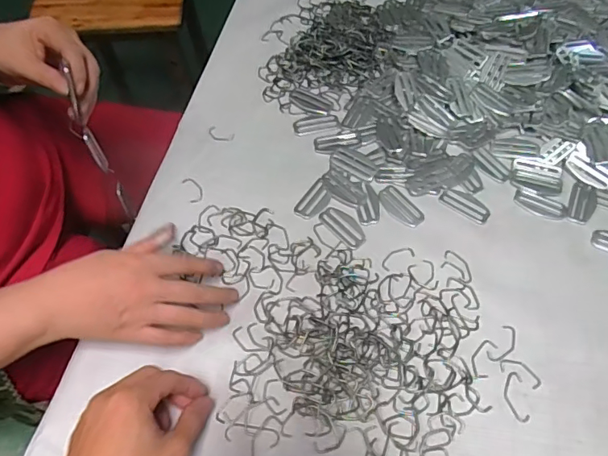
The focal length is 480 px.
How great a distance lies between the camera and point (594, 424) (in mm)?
417

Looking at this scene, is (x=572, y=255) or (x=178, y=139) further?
(x=178, y=139)

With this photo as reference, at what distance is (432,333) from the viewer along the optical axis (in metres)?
0.462

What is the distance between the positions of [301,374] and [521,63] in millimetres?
491

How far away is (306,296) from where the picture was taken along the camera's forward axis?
485 millimetres

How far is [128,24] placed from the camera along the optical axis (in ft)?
3.359

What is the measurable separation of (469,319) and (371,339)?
10.2 cm

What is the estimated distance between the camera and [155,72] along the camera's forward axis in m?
1.590

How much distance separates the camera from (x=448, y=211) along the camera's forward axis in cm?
53.9

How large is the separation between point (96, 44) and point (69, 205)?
0.746 metres

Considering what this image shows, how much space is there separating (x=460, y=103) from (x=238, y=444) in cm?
47.6

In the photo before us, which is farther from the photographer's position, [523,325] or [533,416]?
[523,325]

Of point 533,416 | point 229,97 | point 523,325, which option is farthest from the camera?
point 229,97

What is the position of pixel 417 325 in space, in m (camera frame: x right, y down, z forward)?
(0.114, 0.097, 0.467)

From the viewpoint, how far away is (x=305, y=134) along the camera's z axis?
60.6cm

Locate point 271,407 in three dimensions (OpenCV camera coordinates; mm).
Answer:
(-28, 160, 429)

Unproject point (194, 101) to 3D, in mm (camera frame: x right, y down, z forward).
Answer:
(-144, -167, 644)

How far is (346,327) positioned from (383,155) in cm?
22.5

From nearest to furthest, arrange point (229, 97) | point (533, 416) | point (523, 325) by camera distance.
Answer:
point (533, 416) < point (523, 325) < point (229, 97)

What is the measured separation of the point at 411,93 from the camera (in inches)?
23.93

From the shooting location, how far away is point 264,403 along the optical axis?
43.2cm

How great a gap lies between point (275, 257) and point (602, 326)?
0.348m
